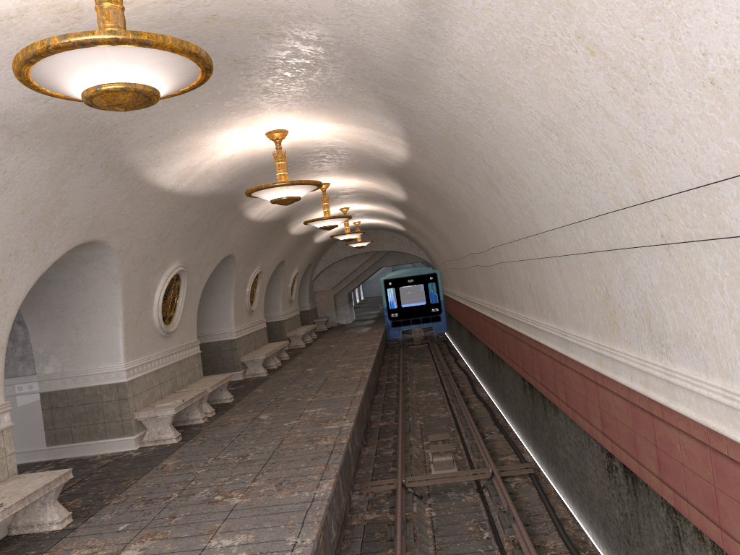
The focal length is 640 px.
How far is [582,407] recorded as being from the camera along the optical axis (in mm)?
5963

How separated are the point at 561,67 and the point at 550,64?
9 cm

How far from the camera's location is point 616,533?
18.9ft

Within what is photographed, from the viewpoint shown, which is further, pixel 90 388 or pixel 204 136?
pixel 90 388

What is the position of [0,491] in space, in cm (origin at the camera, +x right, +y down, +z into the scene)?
(-335, 194, 581)

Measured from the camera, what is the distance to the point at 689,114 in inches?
99.0

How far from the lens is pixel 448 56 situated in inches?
167

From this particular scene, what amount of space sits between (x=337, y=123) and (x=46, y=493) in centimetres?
505

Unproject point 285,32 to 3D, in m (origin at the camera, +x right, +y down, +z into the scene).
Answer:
(-0.65, -1.88, 4.92)

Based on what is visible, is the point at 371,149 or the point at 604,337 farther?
the point at 371,149

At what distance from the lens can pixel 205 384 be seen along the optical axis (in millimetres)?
11289

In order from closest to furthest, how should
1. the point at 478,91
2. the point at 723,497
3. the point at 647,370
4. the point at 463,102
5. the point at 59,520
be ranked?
the point at 723,497, the point at 647,370, the point at 478,91, the point at 463,102, the point at 59,520

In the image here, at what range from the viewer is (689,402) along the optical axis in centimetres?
354

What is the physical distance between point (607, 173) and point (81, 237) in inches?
232

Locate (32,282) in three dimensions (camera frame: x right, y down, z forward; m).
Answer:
(-3.52, 0.06, 6.67)

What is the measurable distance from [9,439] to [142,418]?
9.45 ft

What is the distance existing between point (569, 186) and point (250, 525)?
382cm

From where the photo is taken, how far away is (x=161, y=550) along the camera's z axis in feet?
17.1

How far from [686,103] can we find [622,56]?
0.35 m

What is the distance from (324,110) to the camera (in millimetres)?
7299

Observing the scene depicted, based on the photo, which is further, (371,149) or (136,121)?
(371,149)

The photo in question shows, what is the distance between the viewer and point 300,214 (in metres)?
16.2

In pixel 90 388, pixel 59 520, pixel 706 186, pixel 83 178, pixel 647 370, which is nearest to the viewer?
pixel 706 186
